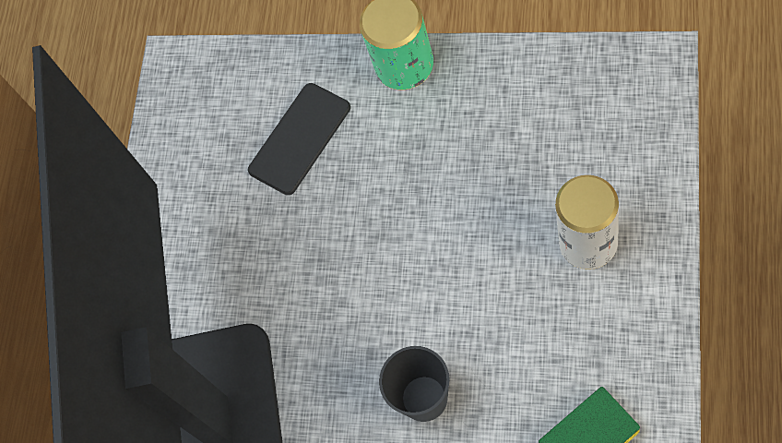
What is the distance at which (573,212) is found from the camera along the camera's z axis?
4.262 feet

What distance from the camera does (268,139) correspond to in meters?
1.519

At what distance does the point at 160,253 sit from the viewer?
4.443ft

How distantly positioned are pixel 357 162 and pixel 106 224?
39.4 centimetres

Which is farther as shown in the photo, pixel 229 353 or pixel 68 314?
pixel 229 353

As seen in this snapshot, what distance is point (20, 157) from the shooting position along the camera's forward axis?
6.063ft

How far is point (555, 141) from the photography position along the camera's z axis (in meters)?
1.466

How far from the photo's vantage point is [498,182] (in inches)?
57.42

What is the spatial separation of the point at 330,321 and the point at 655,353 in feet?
1.203

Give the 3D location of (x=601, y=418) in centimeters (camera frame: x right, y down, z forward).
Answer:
(22.3, 20.8, 131.2)

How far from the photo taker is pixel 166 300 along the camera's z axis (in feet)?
4.385

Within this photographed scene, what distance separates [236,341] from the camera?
142.6cm

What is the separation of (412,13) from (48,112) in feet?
1.622

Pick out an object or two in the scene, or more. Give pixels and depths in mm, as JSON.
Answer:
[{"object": "can", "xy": [587, 221], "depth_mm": 1293}, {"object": "phone", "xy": [299, 138], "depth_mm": 1513}]

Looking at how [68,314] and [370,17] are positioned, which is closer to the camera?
[68,314]

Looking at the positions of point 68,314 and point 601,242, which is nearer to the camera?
point 68,314

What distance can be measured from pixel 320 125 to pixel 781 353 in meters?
0.984

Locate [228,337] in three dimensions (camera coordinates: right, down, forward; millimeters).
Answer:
(-188, 133, 1430)
